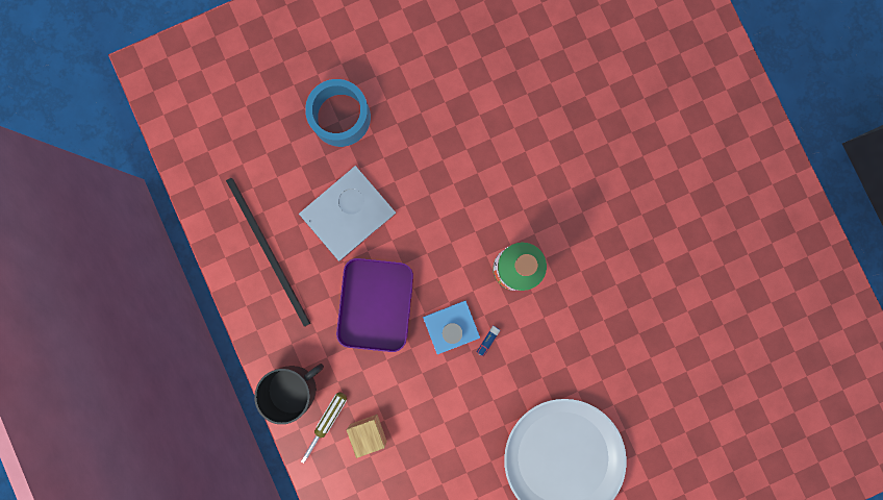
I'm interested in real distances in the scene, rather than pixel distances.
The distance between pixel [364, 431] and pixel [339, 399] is 6.7 cm.
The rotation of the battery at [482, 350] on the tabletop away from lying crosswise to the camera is 57 degrees.
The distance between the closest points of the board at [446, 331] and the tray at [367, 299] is 2.2 cm.
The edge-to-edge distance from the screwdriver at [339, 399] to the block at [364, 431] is 2.3 cm.
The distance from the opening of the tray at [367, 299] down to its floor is 2.8 cm.
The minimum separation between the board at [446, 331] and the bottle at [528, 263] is 5.9 cm.
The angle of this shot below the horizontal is 87 degrees.
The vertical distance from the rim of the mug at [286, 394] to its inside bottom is 6.5 cm.
